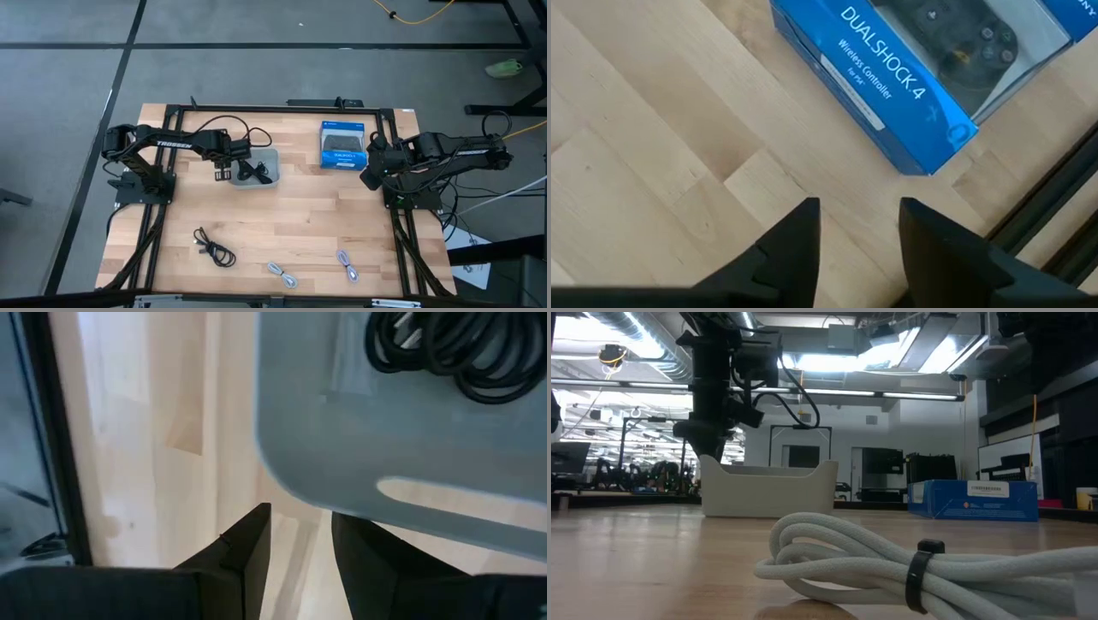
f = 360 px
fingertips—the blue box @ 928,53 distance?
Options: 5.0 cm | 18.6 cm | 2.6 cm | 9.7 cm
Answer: 18.6 cm
